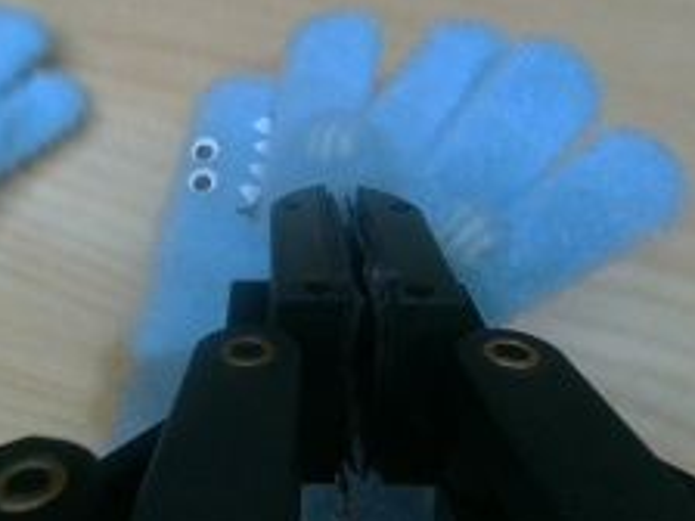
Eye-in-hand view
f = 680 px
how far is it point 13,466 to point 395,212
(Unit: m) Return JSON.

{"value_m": 0.063}

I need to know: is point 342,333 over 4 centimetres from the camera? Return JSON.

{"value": true}

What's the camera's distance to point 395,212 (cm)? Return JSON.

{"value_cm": 10.2}

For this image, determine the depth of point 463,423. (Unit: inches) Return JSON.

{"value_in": 2.9}

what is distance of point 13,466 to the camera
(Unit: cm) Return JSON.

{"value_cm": 5.6}

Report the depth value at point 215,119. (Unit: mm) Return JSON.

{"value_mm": 176}

